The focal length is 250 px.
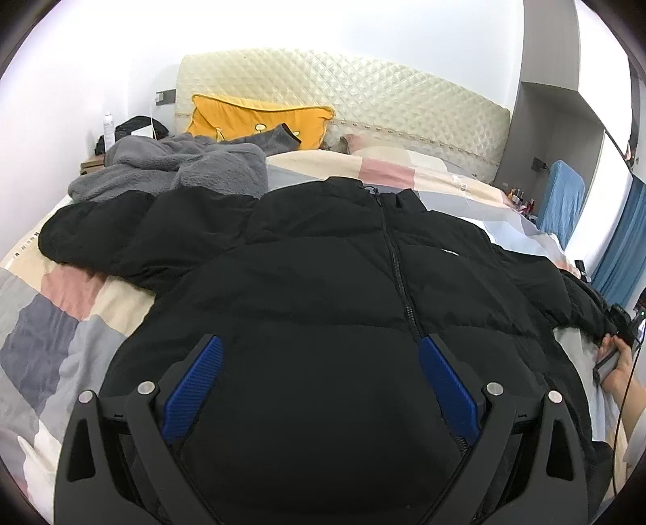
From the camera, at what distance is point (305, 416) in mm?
132

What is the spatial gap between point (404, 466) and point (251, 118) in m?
1.095

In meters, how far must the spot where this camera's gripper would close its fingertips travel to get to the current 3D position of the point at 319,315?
0.094

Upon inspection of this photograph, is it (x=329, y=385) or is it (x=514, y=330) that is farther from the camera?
(x=514, y=330)

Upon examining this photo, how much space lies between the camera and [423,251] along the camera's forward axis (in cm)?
33.4

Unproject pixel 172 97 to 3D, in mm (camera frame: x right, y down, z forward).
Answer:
(-815, -928, 948)

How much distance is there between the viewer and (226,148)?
0.546 m

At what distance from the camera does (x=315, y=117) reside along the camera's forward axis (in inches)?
34.06

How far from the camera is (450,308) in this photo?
24.4 cm

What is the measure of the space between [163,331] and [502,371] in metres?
0.317

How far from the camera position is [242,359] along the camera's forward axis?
0.575 feet

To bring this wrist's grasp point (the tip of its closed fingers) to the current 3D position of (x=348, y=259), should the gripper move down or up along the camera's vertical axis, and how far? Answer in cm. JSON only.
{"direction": "up", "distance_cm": 4.3}

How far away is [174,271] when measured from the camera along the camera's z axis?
0.255 m

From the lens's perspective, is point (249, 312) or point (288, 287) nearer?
point (249, 312)

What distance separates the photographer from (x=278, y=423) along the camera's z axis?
12.6 cm

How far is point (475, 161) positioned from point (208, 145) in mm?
1236

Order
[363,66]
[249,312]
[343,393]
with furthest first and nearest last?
[363,66] > [249,312] > [343,393]

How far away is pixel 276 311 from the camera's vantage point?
225mm

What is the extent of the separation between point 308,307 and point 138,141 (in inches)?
28.12

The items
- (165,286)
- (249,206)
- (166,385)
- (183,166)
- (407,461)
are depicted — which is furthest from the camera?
(183,166)

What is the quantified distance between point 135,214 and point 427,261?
43.3 centimetres

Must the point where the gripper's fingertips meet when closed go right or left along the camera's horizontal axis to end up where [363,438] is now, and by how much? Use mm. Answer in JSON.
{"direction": "right", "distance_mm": 26}

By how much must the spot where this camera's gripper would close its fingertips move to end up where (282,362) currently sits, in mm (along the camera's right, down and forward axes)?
(-28, 37, 43)

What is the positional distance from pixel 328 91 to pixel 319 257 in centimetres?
97.1

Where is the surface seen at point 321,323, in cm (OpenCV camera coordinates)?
(0.1, 5.1, 21.5)

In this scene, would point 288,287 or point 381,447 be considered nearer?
point 381,447

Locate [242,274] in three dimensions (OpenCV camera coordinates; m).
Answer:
(-0.086, 0.010, 0.263)
